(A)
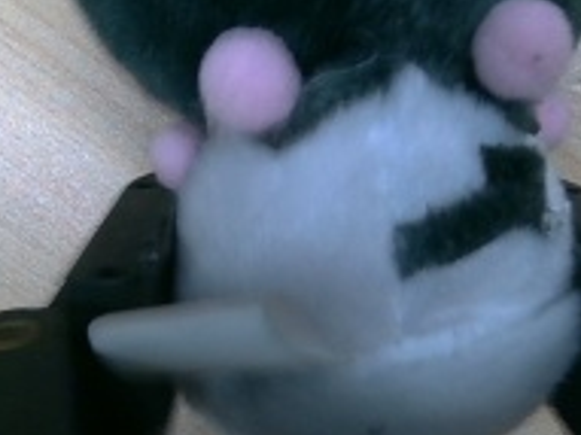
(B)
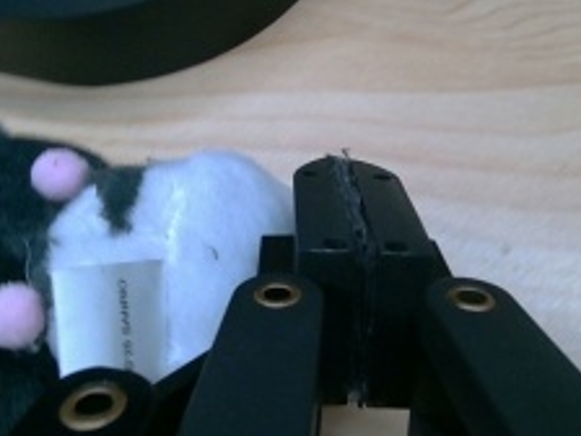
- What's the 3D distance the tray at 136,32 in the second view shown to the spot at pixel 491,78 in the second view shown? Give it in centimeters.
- 10.3 centimetres
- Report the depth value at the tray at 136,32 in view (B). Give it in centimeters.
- 16.1 centimetres
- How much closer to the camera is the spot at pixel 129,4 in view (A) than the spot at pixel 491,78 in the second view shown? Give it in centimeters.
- 9.2 centimetres
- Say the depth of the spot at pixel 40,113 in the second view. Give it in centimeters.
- 18.1 centimetres
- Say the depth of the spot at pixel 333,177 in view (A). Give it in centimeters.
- 6.3 centimetres
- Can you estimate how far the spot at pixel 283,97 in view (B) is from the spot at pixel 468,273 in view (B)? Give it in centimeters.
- 7.4 centimetres
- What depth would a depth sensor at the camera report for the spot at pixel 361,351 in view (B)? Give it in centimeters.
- 8.2 centimetres
